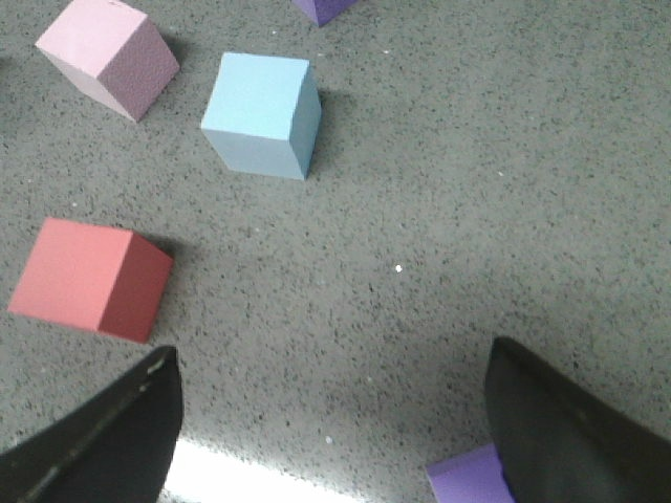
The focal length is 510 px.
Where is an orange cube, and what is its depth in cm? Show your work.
Location: (94, 278)
Opposite edges: (80, 328), (104, 226)
Size in pixels = √((104 - 80)² + (328 - 226)²) = 105 px
Physical size ≈ 6.2 cm
Depth = focal length × physical size / size in pixels = 510 × 6.2 / 105 = 30.1 cm
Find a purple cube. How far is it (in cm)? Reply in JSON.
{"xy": [469, 477], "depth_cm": 24.9}
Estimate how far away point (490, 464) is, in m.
0.249
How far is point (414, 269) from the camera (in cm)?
34.7
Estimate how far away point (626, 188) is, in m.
0.348
